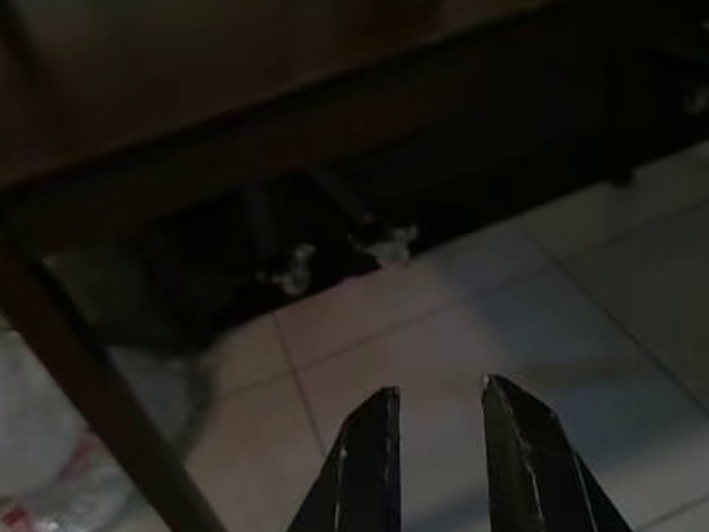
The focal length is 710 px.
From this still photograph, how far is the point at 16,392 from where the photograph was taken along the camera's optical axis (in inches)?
40.35

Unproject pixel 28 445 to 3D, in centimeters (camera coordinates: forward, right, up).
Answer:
(101.5, -46.6, -25.9)

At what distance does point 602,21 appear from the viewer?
1.872 ft

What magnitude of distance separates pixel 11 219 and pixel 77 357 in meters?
0.14

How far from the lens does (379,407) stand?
0.10m

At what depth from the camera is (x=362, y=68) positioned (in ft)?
1.75

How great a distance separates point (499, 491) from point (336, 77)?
1.556 ft

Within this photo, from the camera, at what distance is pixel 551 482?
0.08 m

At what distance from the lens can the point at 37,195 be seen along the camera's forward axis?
53.2 cm

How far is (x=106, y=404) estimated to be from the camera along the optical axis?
66.5 cm

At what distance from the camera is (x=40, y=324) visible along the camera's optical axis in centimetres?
59.7

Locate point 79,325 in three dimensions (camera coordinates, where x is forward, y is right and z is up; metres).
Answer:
(0.628, -0.241, -0.053)

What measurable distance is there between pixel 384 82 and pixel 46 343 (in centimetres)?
35.7

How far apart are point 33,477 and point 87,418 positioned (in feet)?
1.45

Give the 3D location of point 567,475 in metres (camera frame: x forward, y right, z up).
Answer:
(0.081, 0.025, -0.025)

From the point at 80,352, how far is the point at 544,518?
0.61 meters

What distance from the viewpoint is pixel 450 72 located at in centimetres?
55.3
